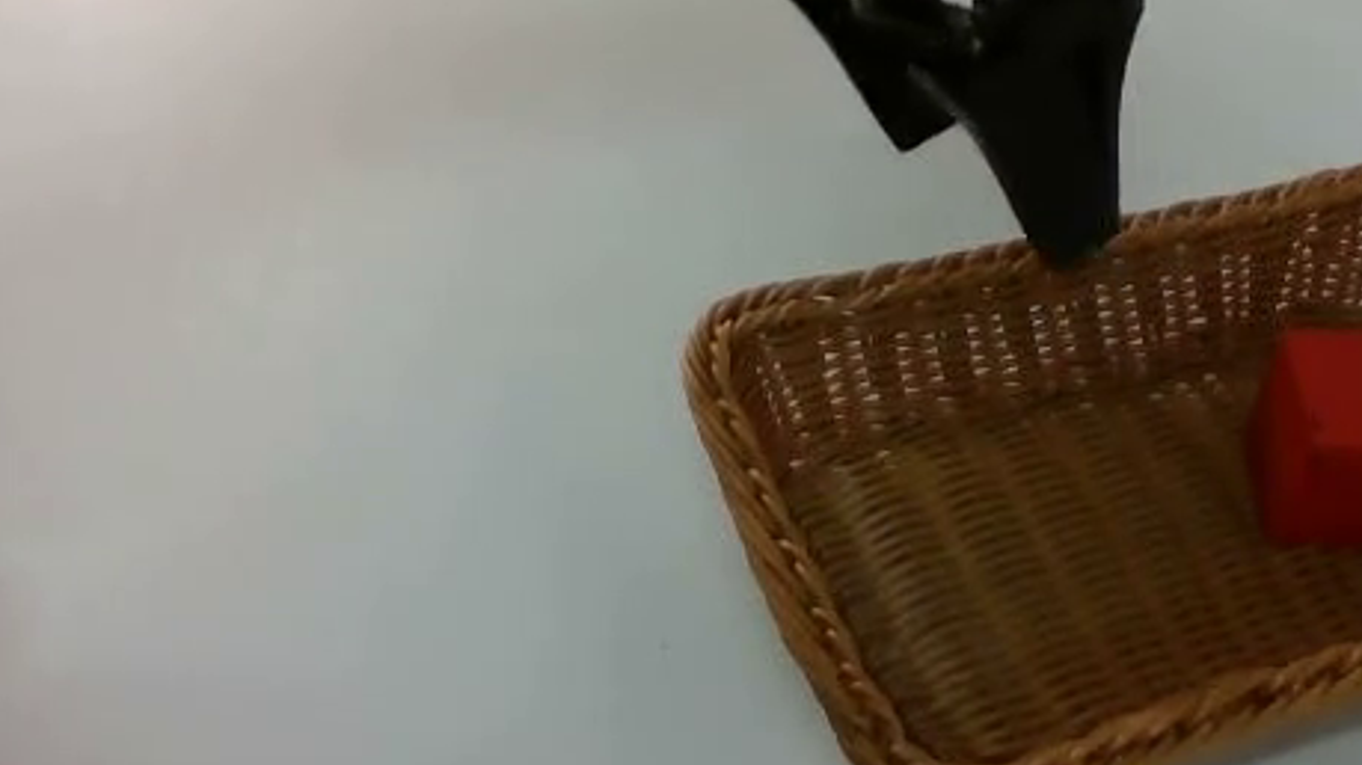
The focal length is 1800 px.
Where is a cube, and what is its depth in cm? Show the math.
Pixel: (1360, 434)
Edges: (1354, 550), (1361, 330)
Apparent size = √((1361 − 1354)² + (550 − 330)²) = 220 px
Real size ≈ 7.0 cm
Distance from the camera = focal length × real size / apparent size = 1800 × 7.0 / 220 = 57.3 cm
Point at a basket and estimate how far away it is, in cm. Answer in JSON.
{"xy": [829, 636], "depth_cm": 49.6}
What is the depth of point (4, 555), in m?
0.554
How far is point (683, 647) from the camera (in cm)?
56.2
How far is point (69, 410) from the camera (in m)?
0.590
